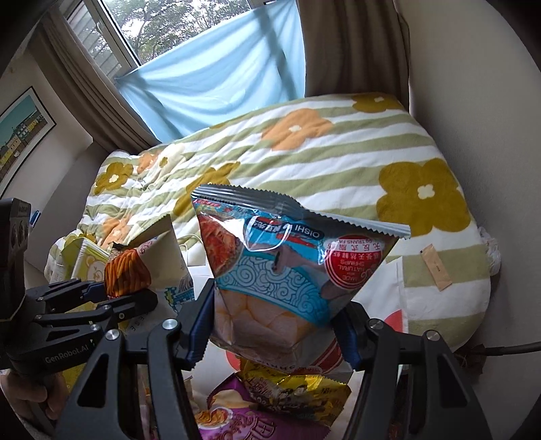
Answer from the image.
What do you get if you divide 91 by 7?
It comes to 13

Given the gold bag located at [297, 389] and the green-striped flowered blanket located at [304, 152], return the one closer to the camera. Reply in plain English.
In the comparison between the gold bag located at [297, 389] and the green-striped flowered blanket located at [304, 152], the closer to the camera is the gold bag.

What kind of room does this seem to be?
A bedroom

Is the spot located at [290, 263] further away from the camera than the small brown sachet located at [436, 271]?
No.

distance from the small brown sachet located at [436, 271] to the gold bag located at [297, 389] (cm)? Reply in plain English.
A string stretched from the small brown sachet located at [436, 271] to the gold bag located at [297, 389] would measure 36.6 cm.

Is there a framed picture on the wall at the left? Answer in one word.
Yes

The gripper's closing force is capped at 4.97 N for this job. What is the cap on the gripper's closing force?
The closing force is capped at 4.97 N.

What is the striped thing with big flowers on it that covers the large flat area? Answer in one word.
Blanket

